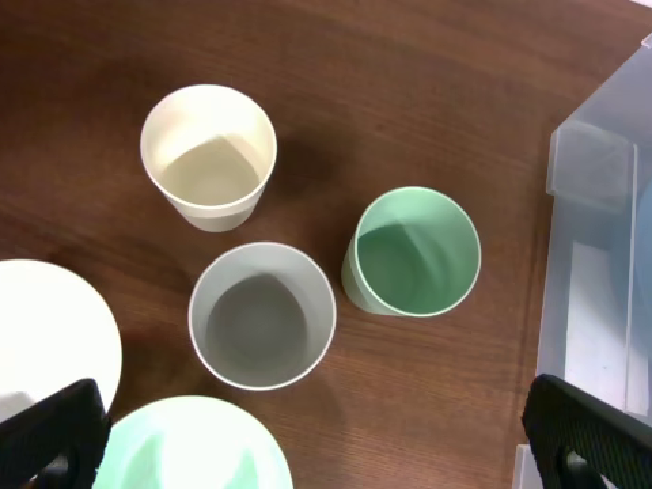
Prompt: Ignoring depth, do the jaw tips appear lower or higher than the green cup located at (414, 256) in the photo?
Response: lower

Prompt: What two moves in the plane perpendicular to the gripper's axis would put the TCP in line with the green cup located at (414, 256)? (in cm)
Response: right: 7.0, down: 7.9

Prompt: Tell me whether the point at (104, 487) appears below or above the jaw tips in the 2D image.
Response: below

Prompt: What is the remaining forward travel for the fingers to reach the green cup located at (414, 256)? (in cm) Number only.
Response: 22.0

